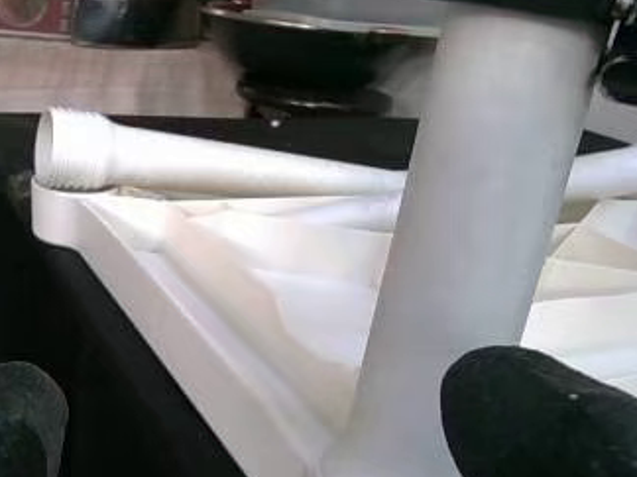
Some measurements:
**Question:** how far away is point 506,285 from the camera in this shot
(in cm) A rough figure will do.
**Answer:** 19 cm.

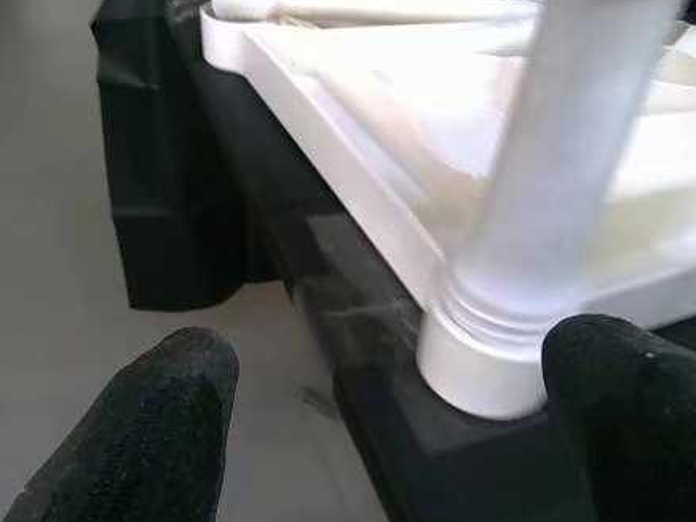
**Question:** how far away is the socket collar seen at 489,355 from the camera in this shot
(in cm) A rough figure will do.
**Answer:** 22 cm.

